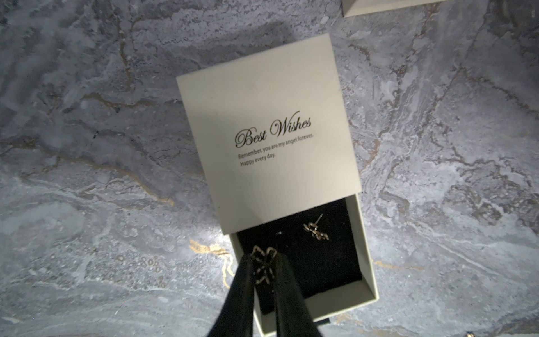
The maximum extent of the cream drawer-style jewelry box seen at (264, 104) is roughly 0.15 m.
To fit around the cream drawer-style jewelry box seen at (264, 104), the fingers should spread 0.08 m.
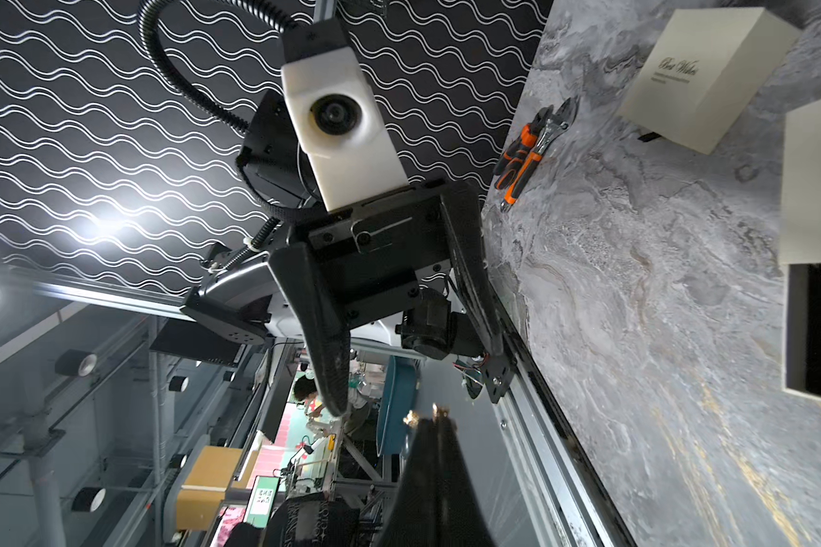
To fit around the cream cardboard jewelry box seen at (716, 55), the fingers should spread 0.08 m.
